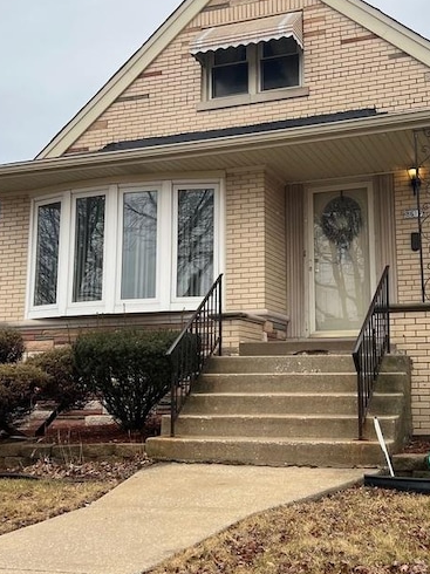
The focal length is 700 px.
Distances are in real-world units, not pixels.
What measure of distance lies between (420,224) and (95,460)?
5275 mm

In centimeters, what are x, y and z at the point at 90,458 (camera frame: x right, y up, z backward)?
(-123, -171, -723)

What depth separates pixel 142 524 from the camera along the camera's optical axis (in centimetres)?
484

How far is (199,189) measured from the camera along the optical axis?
10.0 meters

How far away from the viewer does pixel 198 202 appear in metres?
10.1

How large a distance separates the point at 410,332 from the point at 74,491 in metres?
4.12

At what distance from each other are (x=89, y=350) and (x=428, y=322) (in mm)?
3820

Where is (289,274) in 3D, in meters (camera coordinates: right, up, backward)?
(1.11, 0.18, -10.27)

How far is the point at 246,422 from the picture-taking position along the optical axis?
23.0 ft

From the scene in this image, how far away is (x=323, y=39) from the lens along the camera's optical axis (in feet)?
35.8

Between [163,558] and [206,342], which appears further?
[206,342]

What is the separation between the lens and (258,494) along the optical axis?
18.0 feet

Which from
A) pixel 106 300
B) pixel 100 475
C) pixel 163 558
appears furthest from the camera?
pixel 106 300

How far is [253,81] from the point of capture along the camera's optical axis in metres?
11.3

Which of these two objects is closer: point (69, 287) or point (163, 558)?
point (163, 558)

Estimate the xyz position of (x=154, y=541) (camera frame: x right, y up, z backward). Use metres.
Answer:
(-0.36, -1.55, -4.39)

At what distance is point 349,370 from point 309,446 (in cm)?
132

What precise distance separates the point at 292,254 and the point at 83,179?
326cm

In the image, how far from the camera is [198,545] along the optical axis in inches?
168

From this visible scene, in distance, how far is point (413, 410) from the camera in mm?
7913

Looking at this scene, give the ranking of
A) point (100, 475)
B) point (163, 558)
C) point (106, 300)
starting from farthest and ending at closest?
point (106, 300), point (100, 475), point (163, 558)

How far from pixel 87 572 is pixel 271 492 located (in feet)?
6.67

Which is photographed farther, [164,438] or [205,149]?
[205,149]
